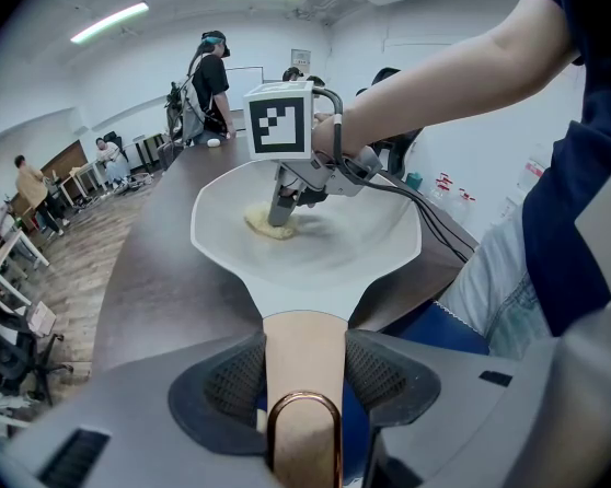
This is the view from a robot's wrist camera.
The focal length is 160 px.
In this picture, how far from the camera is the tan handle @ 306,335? 3.4 inches
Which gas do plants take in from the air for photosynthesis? Carbon dioxide
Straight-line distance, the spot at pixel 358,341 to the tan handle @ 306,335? 1.2 inches
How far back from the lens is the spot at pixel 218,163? 23.0 inches
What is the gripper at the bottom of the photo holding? It is holding the handle of a pan.
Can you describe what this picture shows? In a room with several people, a gripper holds a pan by its handle over a dark table while a second hand-held gripper works a sponge-like item inside it.
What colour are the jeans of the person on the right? Light blue
